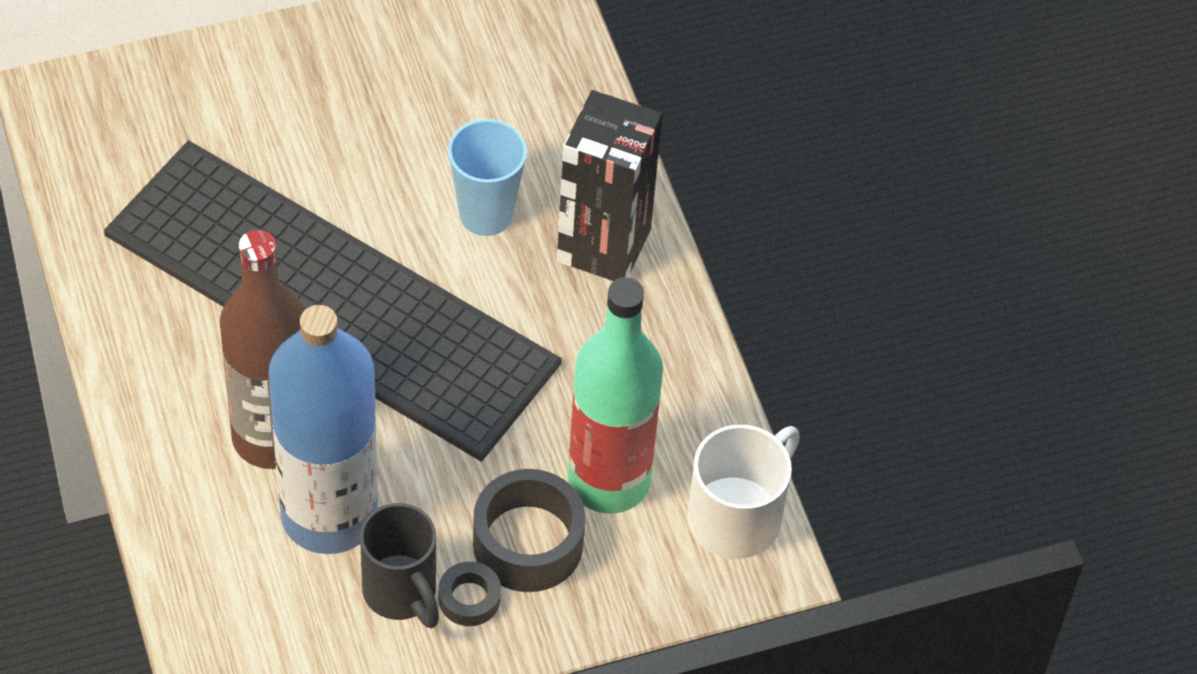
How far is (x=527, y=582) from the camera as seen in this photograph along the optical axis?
2780mm

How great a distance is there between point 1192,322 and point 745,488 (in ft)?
4.453

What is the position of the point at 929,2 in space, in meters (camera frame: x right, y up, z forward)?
(0.454, 0.459, 4.322)

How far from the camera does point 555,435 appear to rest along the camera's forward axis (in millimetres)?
2885

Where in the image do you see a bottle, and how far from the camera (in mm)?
[324,434], 2636 mm

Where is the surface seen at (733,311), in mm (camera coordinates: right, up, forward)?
(172, 32, 4028)

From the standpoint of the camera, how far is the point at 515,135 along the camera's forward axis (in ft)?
9.663

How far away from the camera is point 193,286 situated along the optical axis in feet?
9.675

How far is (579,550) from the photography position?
278.9 centimetres

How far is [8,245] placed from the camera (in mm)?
4035

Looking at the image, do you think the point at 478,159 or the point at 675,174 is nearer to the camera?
the point at 478,159

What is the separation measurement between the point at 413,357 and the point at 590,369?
0.276 metres

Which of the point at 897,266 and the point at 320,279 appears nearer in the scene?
the point at 320,279

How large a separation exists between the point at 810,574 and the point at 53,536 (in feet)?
4.276

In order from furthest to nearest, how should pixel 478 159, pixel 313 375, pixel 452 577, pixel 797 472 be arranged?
pixel 797 472
pixel 478 159
pixel 452 577
pixel 313 375

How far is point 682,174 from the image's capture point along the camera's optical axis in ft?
13.593

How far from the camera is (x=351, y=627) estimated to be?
2.768m

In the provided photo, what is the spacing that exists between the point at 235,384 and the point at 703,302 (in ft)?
1.564
